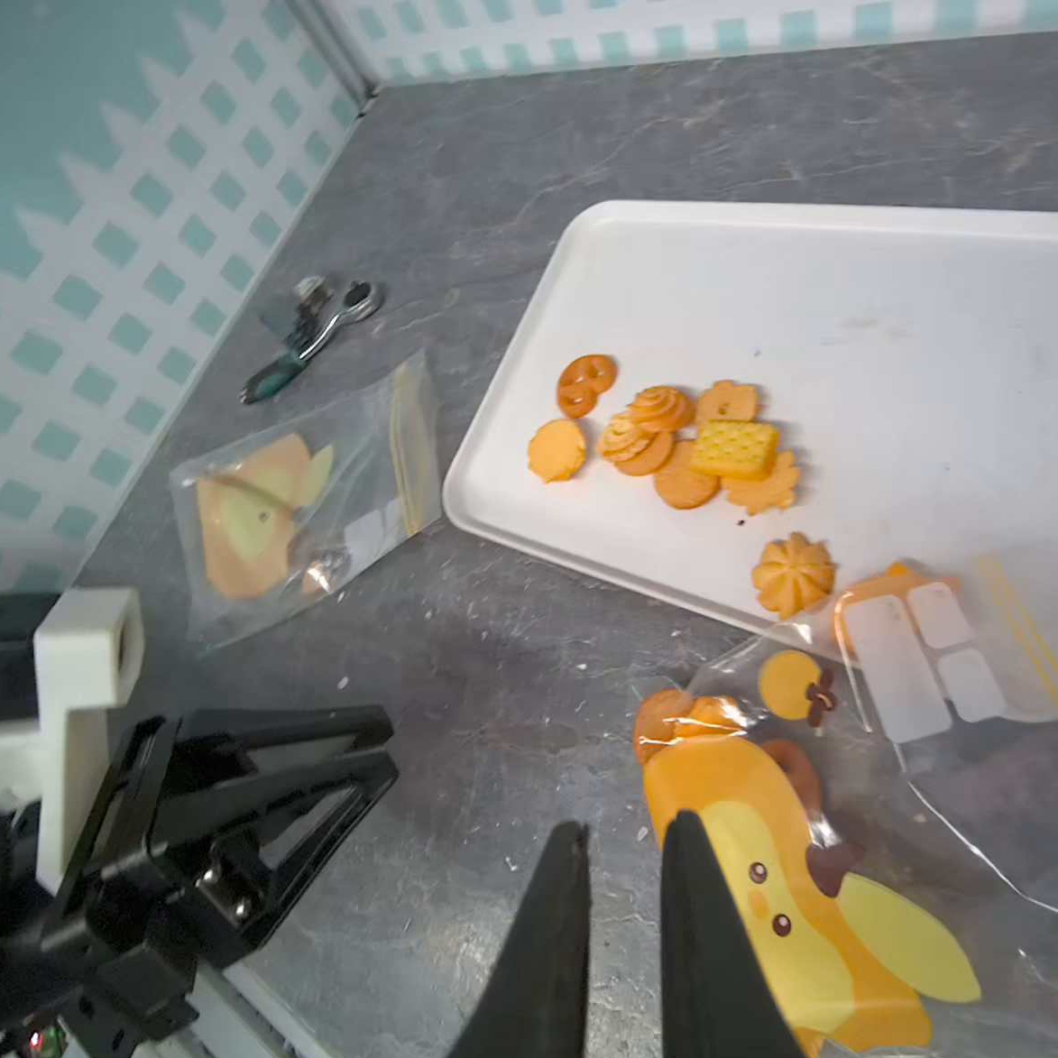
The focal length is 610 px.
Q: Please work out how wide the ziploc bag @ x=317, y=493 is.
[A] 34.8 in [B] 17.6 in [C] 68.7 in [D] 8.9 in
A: D
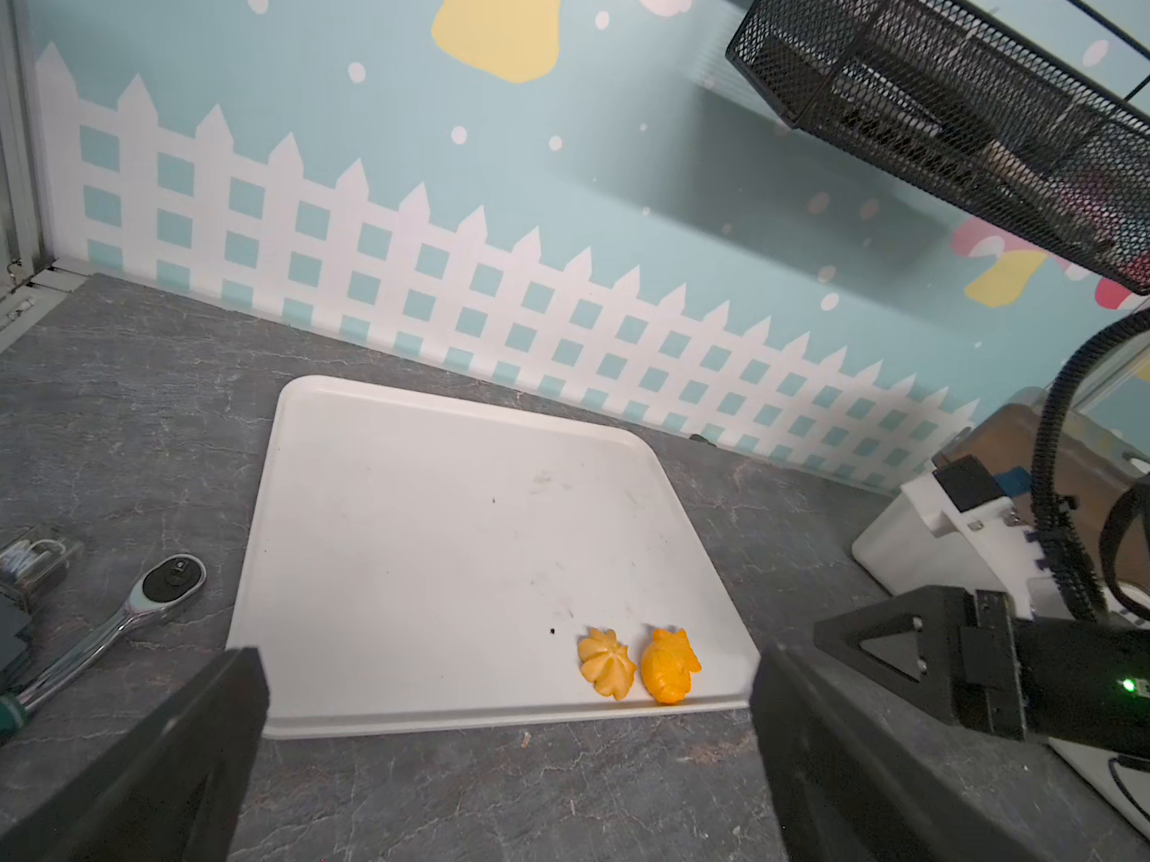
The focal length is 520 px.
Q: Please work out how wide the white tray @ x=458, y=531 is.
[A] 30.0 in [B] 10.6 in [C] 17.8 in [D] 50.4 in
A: B
